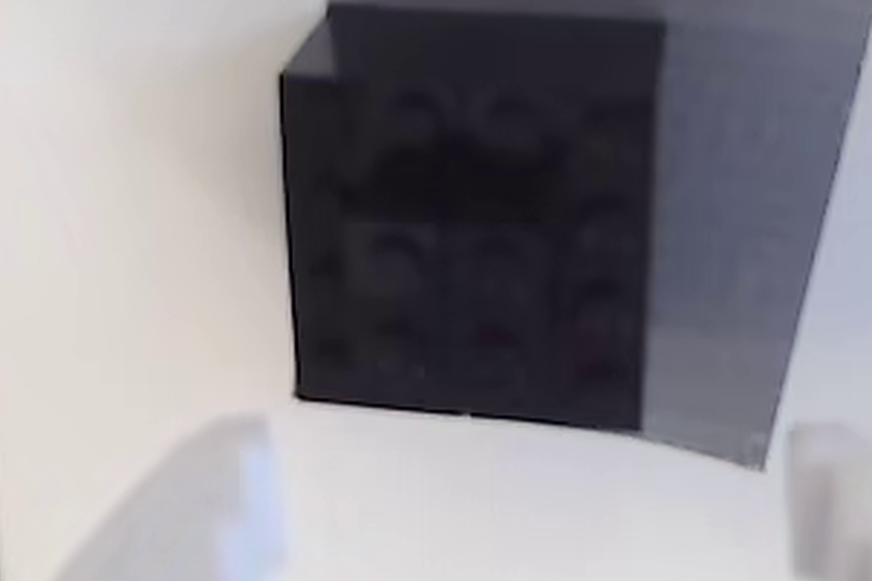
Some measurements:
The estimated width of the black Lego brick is 3.1 cm.
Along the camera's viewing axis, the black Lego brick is 13.2 cm out.
